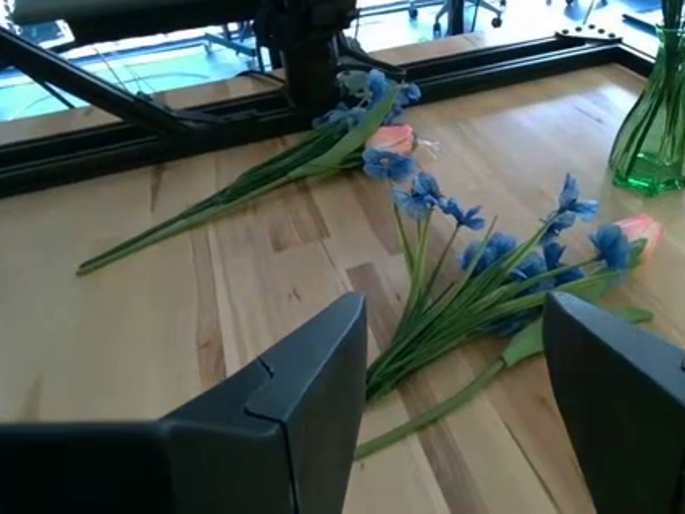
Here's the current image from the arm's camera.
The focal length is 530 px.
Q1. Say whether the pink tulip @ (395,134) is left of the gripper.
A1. yes

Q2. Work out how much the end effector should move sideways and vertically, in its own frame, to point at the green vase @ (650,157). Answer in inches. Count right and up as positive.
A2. [+6.9, -1.6]

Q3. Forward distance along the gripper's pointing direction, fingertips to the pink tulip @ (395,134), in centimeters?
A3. 35.7

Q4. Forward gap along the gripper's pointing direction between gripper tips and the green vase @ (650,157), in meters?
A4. 0.311

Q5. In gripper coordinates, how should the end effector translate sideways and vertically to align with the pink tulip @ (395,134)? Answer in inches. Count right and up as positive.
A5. [-1.1, -1.2]

